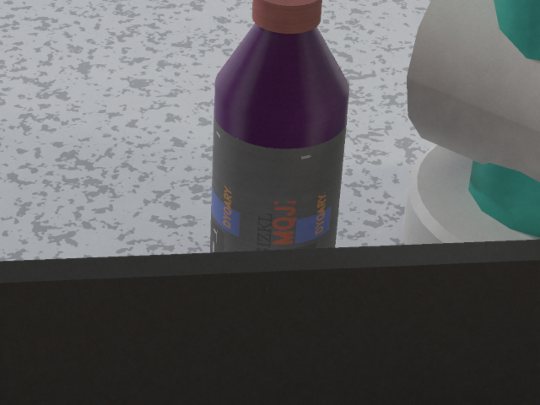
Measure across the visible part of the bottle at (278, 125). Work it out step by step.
Real size ≈ 5.9 cm
Endpoints: (213, 124), (345, 128)
Size in pixels = sqrt((345 - 213)^2 + (128 - 124)^2) = 132 px
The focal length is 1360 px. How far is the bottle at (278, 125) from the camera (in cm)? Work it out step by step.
Depth = focal length * real size / size in pixels = 1360 * 5.9 / 132 = 60.8 cm
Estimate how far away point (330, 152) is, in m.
0.60
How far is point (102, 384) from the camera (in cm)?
40.2
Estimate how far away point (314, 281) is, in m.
0.39
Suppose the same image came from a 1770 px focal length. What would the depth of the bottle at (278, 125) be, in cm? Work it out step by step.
Depth = focal length * real size / size in pixels = 1770 * 5.9 / 132 = 79.1 cm
